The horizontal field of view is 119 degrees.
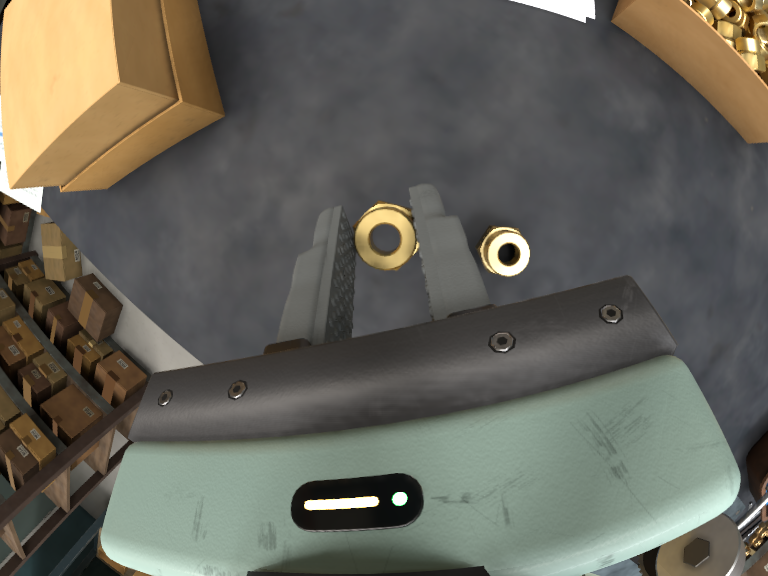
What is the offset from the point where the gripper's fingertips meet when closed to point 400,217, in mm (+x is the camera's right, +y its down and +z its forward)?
(7, 2, -9)

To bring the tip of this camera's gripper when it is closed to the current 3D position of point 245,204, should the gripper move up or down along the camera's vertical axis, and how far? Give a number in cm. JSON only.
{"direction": "up", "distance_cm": 2.4}

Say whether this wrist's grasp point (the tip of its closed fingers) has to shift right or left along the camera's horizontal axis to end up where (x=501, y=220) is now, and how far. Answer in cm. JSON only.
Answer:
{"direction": "right", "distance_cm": 7.1}

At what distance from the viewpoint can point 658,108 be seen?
17.9 cm

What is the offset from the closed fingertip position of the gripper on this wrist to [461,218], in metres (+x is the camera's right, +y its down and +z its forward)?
(0.047, -0.012, 0.062)

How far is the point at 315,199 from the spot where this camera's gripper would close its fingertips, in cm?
8.2

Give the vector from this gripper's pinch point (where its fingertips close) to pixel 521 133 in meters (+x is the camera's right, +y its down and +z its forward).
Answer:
(0.083, -0.062, 0.046)

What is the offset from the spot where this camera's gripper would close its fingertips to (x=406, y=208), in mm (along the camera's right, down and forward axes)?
(10, -4, 2)

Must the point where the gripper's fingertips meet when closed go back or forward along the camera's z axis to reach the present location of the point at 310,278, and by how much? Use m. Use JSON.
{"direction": "back", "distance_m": 0.039}

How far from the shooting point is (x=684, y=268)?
0.666 ft

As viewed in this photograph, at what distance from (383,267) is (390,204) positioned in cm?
2.7

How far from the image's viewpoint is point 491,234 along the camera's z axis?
201 mm

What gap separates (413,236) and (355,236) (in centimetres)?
2.3

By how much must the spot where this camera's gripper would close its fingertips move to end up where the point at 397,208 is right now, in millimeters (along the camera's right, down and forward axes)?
(7, -4, 1)

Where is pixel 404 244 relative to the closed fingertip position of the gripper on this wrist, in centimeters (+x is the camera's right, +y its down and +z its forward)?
(0.9, 1.3, -0.7)

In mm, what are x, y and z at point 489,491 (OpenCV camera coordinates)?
(14, 26, 41)

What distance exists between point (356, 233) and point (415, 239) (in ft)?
0.076

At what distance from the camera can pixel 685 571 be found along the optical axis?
14.1cm

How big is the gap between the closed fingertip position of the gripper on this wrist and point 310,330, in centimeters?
7.2

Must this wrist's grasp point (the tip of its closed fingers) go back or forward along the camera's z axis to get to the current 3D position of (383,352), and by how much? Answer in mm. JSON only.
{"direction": "back", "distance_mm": 85}
